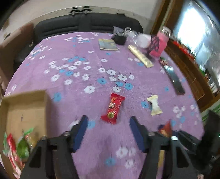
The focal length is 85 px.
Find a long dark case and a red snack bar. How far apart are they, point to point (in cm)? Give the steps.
Long dark case: pixel (174, 80), depth: about 29.4 cm
Red snack bar: pixel (113, 109), depth: about 17.6 cm
Gap in the image plane: about 30.2 cm
Depth gap = 29.4 - 17.6 = 11.8 cm
Straight-line distance = sqrt(gap in the image plane^2 + depth gap^2) = sqrt(30.2^2 + 11.8^2) = 32.4 cm
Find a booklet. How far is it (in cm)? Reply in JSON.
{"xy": [108, 44], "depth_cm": 34.5}
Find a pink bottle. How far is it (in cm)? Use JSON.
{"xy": [159, 45], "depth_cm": 31.4}
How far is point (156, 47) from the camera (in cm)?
31.2
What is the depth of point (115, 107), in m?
0.179
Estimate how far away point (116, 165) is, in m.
0.126
